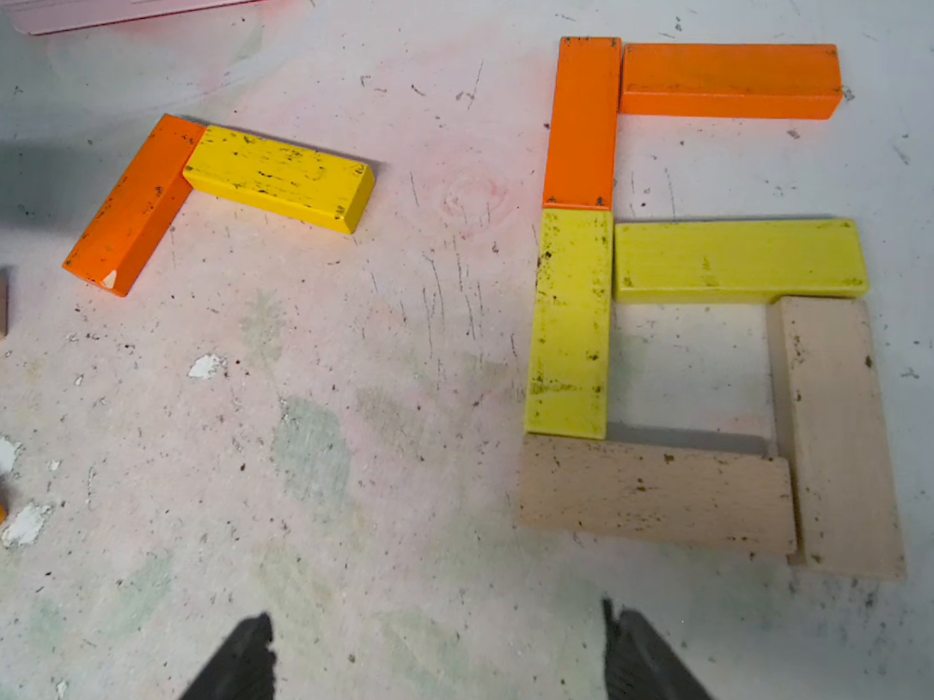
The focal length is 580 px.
My camera shows the orange bar at (779, 82); should I move up or down in this frame to point straight at it?
[1] up [2] down
[1]

What side-to-side motion aligns the claw with the orange bar at (779, 82)?
[1] 6 in to the left [2] 6 in to the right
[2]

Suppose you drive the end effector forward by 6 in. Would you still come up short of the orange bar at (779, 82)?
[1] No [2] Yes
[2]

